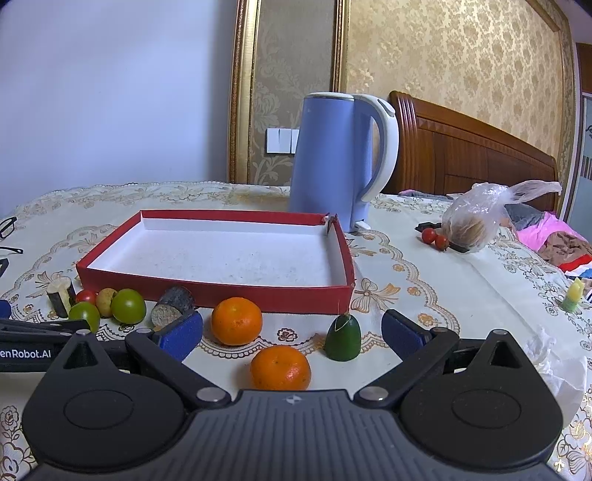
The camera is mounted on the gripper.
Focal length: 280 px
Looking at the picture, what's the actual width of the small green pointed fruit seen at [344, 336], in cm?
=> That'd be about 2.9 centimeters.
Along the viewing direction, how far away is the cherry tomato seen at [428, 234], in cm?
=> 44.6 centimeters, roughly.
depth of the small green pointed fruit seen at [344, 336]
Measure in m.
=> It's 0.213 meters away.
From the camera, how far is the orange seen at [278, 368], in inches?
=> The camera is 6.8 inches from the orange seen at [278, 368].
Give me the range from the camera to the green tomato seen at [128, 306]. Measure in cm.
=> About 22.3 centimeters from the camera.
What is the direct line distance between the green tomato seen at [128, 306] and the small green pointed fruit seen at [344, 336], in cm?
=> Best guess: 19.7 centimeters.
